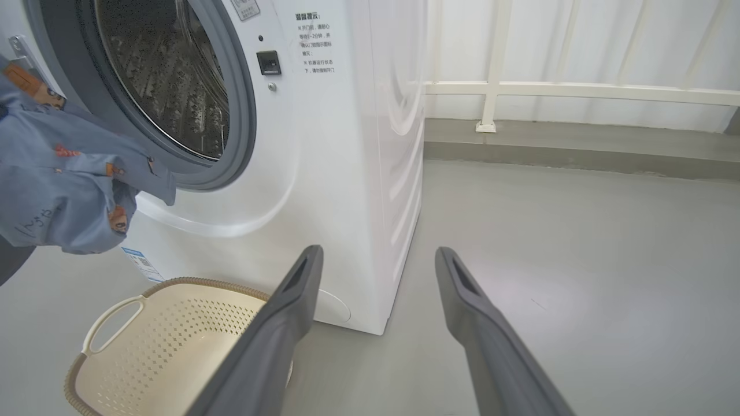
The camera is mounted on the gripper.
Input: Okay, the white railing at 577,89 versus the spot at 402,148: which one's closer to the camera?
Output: spot at 402,148
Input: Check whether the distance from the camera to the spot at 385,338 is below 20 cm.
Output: Nope
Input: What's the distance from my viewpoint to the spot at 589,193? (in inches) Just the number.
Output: 31.2
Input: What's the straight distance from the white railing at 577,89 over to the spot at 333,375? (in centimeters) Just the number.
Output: 103.5
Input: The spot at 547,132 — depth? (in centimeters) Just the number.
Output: 98.7
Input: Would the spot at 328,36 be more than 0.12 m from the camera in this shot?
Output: Yep
